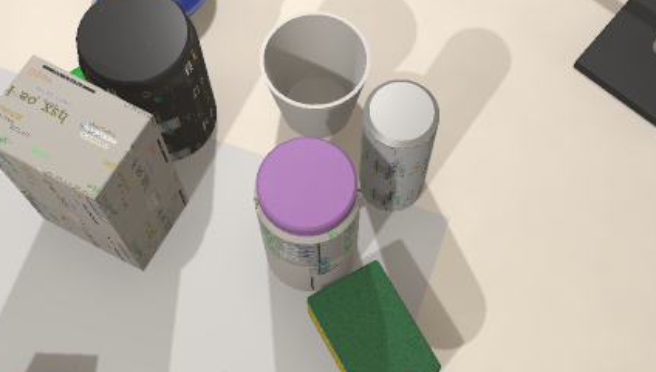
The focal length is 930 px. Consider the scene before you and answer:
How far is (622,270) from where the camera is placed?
731mm

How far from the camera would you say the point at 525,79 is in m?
0.794

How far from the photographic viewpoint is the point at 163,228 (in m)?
0.728

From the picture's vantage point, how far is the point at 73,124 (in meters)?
0.603

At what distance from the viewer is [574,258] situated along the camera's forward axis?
0.735 meters

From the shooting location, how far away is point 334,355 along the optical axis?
2.248ft

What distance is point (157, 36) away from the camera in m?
0.654

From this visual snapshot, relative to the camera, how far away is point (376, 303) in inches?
26.81

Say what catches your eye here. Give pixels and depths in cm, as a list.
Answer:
- box [85, 160]: 59.4 cm
- cup [314, 70]: 78.4 cm
- can [396, 143]: 62.7 cm
- sponge [373, 338]: 67.1 cm
